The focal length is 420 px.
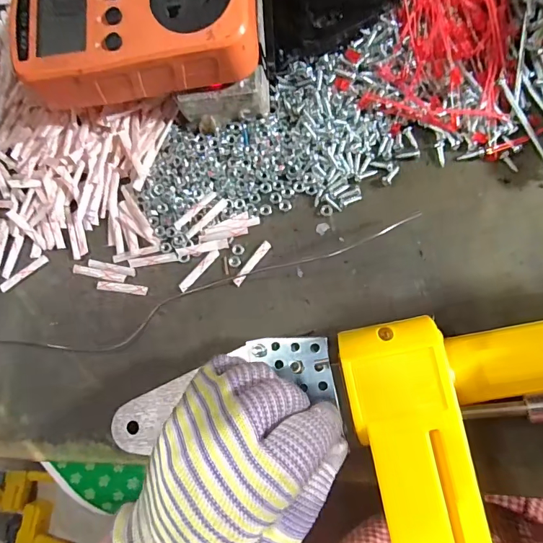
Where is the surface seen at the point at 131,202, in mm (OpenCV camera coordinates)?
(-89, -43, 271)

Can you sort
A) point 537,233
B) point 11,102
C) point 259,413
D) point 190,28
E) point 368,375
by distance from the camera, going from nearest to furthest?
point 259,413 → point 368,375 → point 190,28 → point 537,233 → point 11,102

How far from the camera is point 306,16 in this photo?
10.28 inches

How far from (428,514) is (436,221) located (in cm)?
15.7

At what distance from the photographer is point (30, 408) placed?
0.258 metres

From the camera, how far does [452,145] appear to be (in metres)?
0.257

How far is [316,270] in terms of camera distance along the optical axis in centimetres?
25.6

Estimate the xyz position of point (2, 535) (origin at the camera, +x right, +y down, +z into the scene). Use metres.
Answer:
(-0.658, 0.647, 0.977)

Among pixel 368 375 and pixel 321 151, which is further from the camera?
pixel 321 151

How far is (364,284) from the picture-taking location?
9.87 inches

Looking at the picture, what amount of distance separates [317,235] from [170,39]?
12.8 cm

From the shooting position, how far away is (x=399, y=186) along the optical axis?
0.257 metres

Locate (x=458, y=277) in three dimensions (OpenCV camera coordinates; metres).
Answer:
(0.108, 0.004, 0.244)

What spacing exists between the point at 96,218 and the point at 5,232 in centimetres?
6.4

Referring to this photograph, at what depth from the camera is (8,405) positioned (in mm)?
260

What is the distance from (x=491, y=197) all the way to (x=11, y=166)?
303mm

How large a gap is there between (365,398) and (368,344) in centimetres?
2.6

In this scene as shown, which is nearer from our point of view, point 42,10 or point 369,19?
point 42,10

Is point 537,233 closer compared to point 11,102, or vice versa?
point 537,233

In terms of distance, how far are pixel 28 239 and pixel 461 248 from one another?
10.66 inches

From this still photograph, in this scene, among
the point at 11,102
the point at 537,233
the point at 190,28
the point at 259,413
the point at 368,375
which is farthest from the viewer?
the point at 11,102

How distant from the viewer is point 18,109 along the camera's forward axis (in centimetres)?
28.1

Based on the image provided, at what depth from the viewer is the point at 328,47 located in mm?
259
